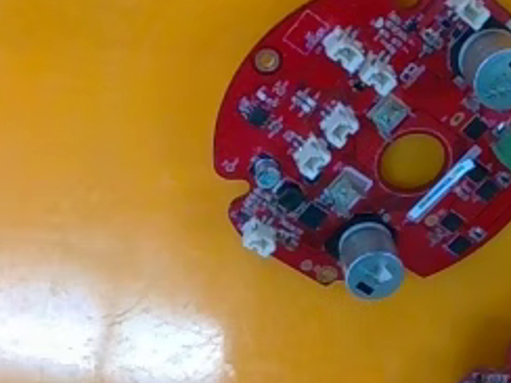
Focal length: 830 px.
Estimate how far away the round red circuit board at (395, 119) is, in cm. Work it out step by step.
Real size ~ 9.0 cm
Opposite edges: (261, 254), (505, 10)
Size in pixels = sqrt((505 - 261)**2 + (254 - 10)**2) = 345 px
Distance from the camera = focal length * real size / size in pixels = 830 * 9.0 / 345 = 21.7 cm
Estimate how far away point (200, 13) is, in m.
0.21
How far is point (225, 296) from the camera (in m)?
0.25
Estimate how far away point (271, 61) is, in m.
0.20
